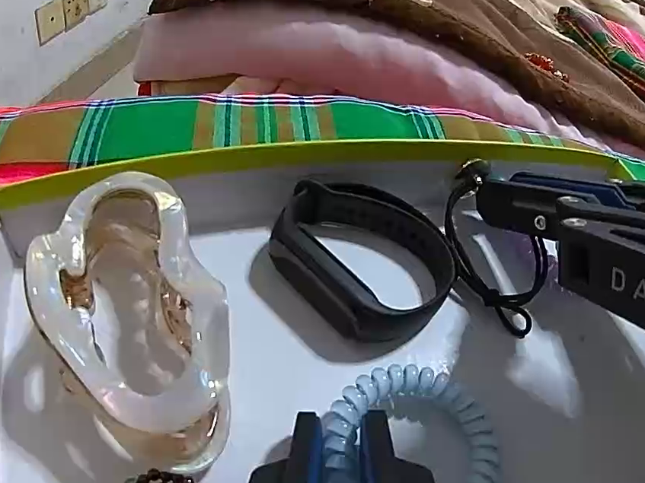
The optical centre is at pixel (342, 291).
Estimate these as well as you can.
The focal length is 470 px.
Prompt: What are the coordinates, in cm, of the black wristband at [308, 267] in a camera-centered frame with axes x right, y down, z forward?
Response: (-0.9, -1.2, 14.7)

